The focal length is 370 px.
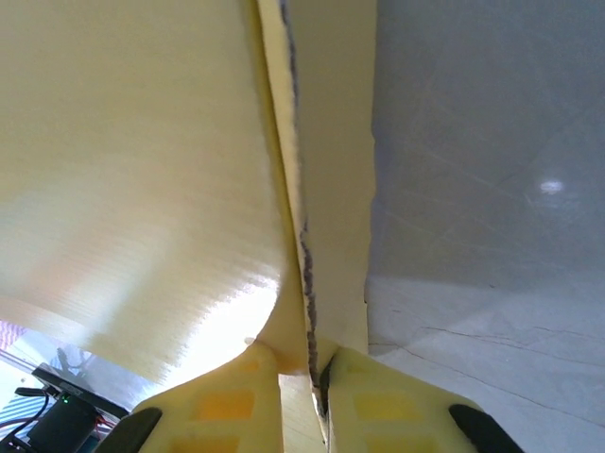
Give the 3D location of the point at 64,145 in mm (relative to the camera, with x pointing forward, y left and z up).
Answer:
(98, 62, 22)

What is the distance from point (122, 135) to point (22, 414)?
58.7 centimetres

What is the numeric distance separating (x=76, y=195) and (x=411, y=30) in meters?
0.100

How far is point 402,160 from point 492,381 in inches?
3.05

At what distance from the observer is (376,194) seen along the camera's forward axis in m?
0.085

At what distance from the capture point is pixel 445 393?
2.67 inches

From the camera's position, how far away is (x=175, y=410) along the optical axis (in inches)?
2.51

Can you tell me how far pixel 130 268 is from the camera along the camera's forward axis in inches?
4.70

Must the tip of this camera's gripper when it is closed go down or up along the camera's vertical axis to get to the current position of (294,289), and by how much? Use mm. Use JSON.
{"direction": "up", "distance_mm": 22}

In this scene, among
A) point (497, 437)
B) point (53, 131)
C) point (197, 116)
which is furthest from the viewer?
point (53, 131)

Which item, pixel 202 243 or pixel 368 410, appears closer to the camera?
pixel 368 410

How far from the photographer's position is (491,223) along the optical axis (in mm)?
77

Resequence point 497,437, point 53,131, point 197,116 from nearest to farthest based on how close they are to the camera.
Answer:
1. point 497,437
2. point 197,116
3. point 53,131

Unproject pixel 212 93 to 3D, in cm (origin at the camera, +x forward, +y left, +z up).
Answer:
(7.2, 1.7, 2.6)

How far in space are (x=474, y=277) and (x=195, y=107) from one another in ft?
0.242

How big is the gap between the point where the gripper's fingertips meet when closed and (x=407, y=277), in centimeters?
3.5

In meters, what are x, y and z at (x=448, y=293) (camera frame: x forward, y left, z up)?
(0.095, -0.038, -0.017)

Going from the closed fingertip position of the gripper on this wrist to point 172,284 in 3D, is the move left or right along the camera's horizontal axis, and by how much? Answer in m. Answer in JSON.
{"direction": "left", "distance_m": 0.040}

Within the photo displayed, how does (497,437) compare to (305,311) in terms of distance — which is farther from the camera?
(305,311)

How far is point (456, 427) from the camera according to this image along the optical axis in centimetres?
5.7

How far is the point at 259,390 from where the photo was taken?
70 millimetres

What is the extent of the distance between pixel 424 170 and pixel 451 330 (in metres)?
0.052

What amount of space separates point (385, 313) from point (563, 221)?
5.5cm

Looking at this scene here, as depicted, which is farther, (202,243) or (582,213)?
(202,243)

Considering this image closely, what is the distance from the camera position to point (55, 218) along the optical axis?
12.1 centimetres

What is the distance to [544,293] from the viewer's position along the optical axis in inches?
3.24

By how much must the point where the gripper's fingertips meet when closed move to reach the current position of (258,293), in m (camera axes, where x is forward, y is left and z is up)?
(0.001, 0.012, 0.019)
